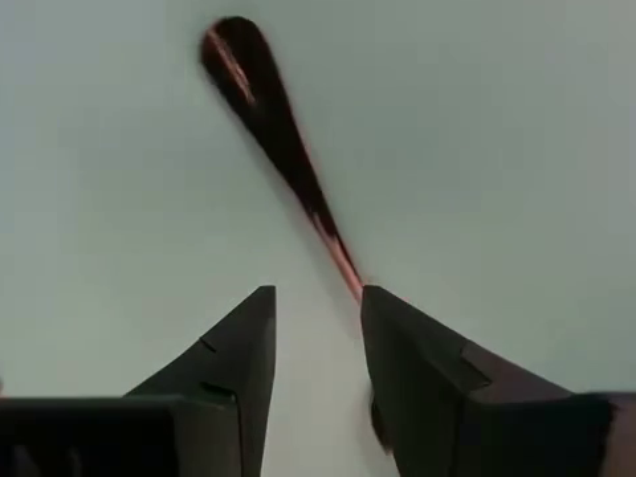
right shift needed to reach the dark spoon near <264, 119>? Nope
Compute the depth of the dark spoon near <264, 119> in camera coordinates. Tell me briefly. That's 12.0 centimeters.
